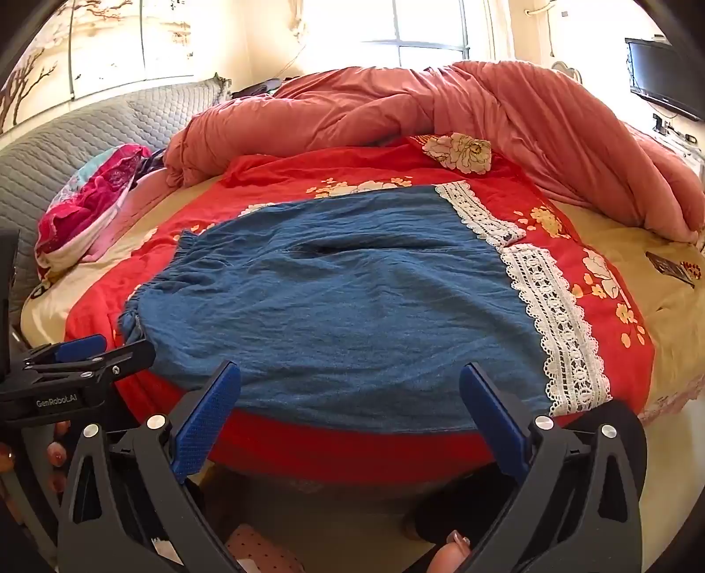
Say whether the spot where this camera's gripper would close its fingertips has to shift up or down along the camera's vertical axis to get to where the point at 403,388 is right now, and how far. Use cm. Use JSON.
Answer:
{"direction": "down", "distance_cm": 3.2}

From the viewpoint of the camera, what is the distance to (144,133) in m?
0.916

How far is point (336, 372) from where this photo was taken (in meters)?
0.195

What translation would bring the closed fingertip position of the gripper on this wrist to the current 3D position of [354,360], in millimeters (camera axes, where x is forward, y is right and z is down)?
(70, 2, 16)

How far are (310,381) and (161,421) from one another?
0.137 m

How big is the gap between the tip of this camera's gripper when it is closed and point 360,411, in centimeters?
6.9

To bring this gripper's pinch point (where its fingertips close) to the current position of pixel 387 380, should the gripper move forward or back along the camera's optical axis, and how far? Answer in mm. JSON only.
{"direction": "forward", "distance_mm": 55}

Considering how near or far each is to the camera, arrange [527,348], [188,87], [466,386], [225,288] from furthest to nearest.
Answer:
[188,87]
[225,288]
[527,348]
[466,386]

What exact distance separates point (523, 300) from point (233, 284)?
0.301 m

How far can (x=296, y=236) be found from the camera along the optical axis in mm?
344

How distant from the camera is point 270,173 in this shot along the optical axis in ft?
2.070

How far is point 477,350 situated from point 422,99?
0.619 metres

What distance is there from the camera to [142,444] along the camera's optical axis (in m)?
0.050

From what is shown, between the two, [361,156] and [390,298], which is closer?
[390,298]

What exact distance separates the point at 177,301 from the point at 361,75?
2.668 ft

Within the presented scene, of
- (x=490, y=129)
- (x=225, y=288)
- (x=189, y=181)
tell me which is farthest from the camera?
(x=189, y=181)

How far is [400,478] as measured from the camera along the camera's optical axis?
190mm

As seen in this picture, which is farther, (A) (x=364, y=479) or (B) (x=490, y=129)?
(B) (x=490, y=129)

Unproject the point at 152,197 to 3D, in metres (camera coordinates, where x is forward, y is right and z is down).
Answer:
(0.769, -0.739, -0.347)

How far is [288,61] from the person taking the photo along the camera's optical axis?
2.037 metres

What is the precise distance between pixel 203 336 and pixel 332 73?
885 millimetres

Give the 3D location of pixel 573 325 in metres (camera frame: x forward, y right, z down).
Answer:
(0.180, 0.200, 0.032)

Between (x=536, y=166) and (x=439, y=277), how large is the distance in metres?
0.474

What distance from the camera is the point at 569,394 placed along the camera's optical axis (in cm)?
14.8

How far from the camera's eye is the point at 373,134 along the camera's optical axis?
610 mm

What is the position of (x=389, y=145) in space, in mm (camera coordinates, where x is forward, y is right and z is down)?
(630, 102, -377)

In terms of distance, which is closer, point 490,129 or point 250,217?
point 250,217
